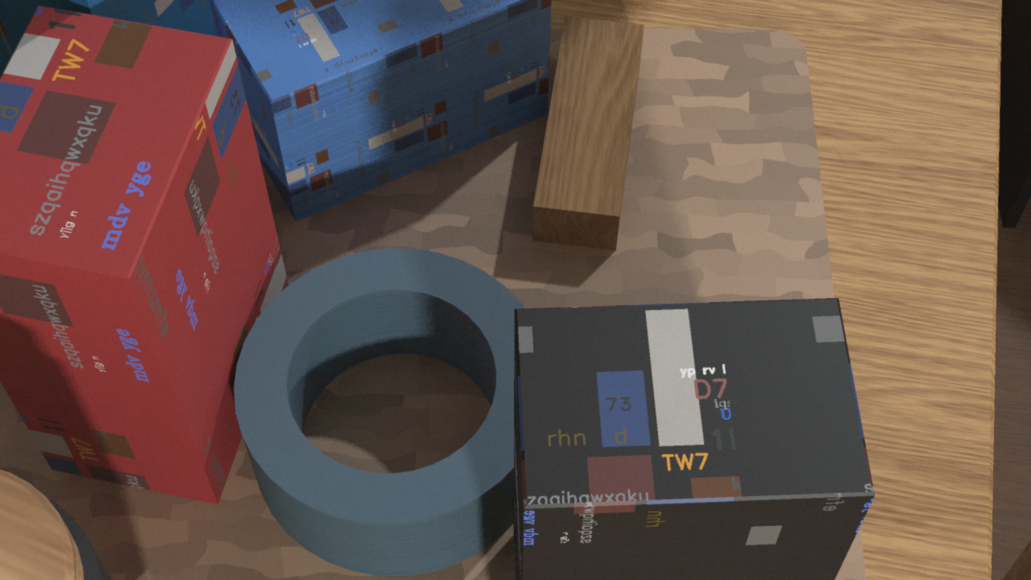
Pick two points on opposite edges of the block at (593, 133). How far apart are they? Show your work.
Real size ≈ 3.6 cm
Opposite edges: (546, 127), (630, 138)
Size in the image = √((630 - 546)² + (138 - 127)²) = 85 px
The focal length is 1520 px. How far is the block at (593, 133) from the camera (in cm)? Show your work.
Distance = focal length · real size / size in the image = 1520 · 3.6 / 85 = 64.4 cm
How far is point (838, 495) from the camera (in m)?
0.403
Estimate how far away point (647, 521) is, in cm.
41.2
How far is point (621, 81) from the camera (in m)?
0.656
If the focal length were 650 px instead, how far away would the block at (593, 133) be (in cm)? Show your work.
Distance = focal length · real size / size in the image = 650 · 3.6 / 85 = 27.5 cm
